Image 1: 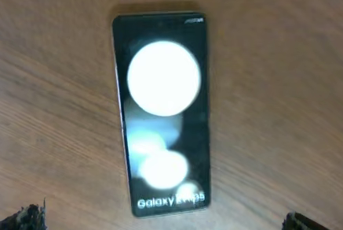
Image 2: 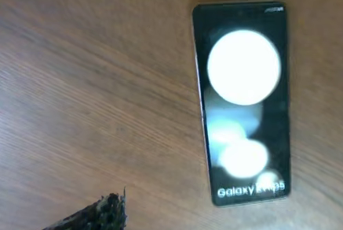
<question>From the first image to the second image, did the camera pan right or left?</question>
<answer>Left</answer>
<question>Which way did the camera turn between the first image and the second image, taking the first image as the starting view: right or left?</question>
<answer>Left</answer>
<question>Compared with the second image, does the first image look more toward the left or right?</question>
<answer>Right</answer>
